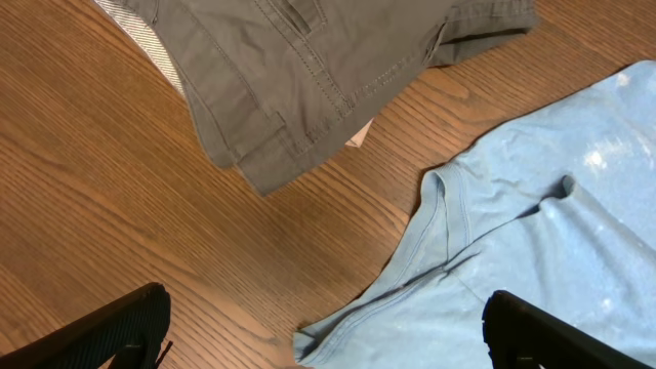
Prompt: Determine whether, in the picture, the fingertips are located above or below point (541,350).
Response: Above.

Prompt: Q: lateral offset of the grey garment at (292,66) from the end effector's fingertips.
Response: 2.6 centimetres left.

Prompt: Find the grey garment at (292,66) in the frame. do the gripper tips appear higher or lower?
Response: Lower.

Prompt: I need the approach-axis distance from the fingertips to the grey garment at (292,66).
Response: About 18.1 centimetres.

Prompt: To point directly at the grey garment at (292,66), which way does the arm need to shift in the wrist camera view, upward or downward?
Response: Up.

